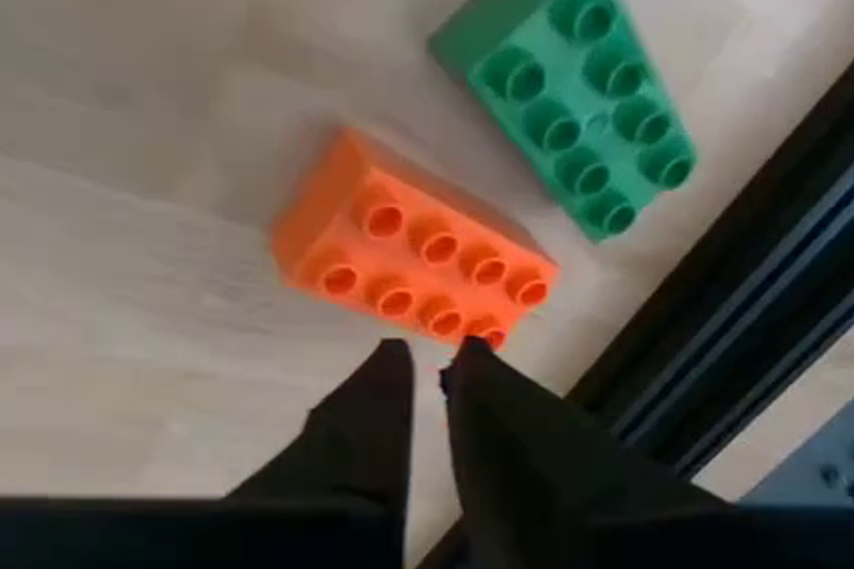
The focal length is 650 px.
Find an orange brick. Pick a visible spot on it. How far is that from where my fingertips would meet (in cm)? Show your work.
Where the fingertips would meet: pixel (434, 361), depth ≈ 10.9 cm
Orange brick: pixel (410, 252), depth ≈ 14.2 cm
Forward = object depth - fingertip depth = 14.2 - 10.9 = 3.3 cm
Right of the fingertips ≈ -0.2 cm
Down from the fingertips ≈ -1.8 cm
Total distance = √(forward² + right² + down²) = √(3.3² + (-0.2)² + (-1.8)²) = 3.8 cm
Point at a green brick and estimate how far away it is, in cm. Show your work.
Position in the image: (571, 83)
Opposite edges: (512, 141), (637, 36)
Apparent size = √((637 - 512)² + (141 - 36)²) = 163 px
Actual size ≈ 3.1 cm
Depth = focal length · actual size / apparent size = 650 · 3.1 / 163 = 12.4 cm
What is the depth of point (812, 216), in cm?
18.2
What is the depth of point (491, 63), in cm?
12.2
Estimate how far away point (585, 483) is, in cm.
6.1
